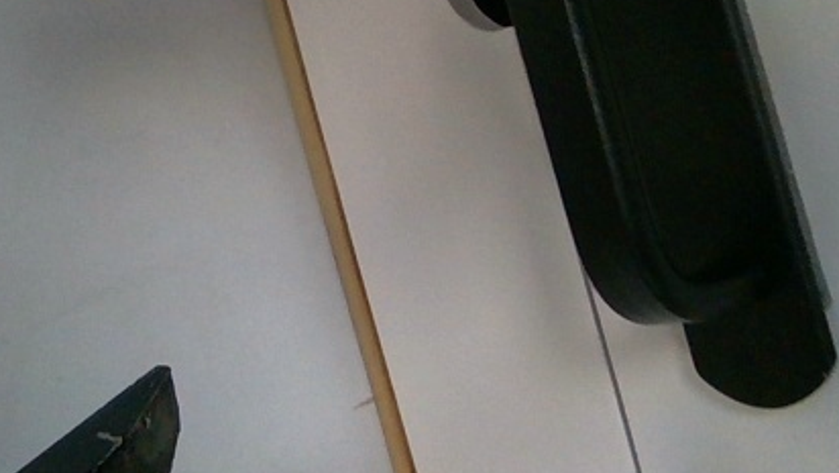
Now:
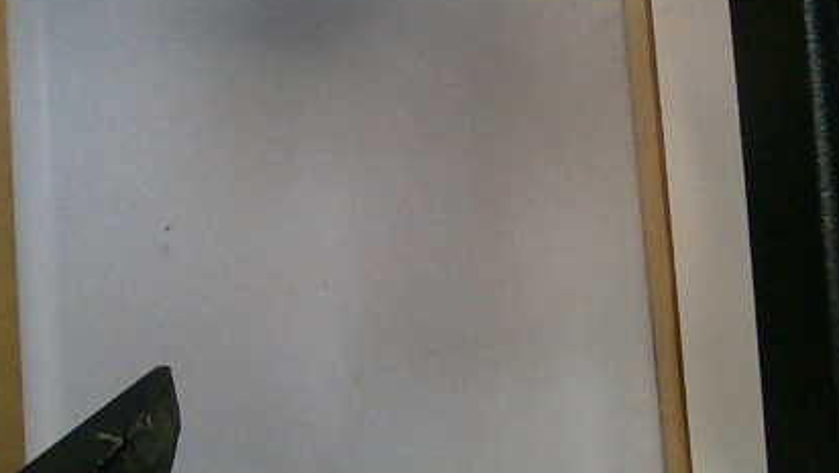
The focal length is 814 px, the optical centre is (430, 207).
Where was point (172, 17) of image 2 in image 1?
out of view
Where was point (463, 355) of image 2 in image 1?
[127, 295]
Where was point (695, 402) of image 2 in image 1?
[374, 292]
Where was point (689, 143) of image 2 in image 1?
[320, 46]
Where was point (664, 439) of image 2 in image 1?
[359, 336]
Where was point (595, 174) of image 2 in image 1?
[240, 93]
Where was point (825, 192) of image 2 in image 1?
moved
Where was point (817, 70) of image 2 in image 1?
moved
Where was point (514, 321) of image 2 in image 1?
[178, 251]
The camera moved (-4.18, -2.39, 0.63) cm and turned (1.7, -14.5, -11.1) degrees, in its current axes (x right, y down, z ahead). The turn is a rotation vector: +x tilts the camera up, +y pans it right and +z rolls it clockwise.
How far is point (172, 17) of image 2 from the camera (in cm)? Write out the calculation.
In image 1: out of view, so can't triangulate
Depth by eye ≈ 23.1 cm
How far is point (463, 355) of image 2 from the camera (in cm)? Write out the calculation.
In image 1: (127, 295)
Lens distortion: small
Corrected for the turn = (127, 295) rotated by (-1.7, 14.5, 11.1) degrees = (331, 276)
Parallax in x = 331 - 463 = -132 px
Pixels from centre = 331 - 430 = -99 px
Depth = (focal length · move right - pixels from centre · move ahead) / parallax = (814 · (-4.18) - (-99) · 0.63) / (-132) = (-3402.52 - (-62.37)) / (-132) = -3340.15 / (-132) = 25.3 cm
